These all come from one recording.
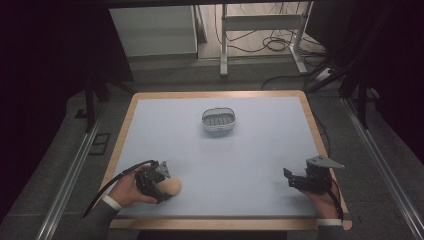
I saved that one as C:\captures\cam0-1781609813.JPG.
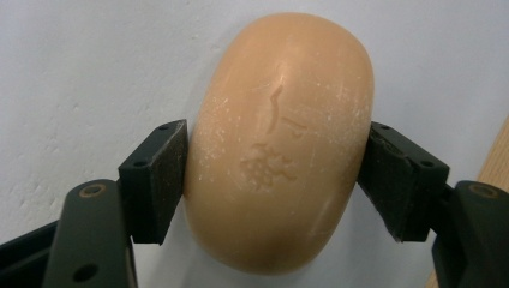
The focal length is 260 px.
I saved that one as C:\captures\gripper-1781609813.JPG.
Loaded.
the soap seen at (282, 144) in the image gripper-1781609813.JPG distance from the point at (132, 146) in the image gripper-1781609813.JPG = 0.07 metres
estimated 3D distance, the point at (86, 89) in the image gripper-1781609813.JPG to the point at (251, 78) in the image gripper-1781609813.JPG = 0.08 metres
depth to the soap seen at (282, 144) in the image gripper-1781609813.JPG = 0.08 metres
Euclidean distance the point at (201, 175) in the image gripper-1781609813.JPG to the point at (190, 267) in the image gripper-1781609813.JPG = 0.05 metres
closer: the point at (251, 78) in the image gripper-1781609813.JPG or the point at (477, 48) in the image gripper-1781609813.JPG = the point at (251, 78) in the image gripper-1781609813.JPG
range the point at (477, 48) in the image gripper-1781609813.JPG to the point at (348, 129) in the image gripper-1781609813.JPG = 0.08 metres
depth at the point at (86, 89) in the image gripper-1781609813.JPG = 0.11 metres
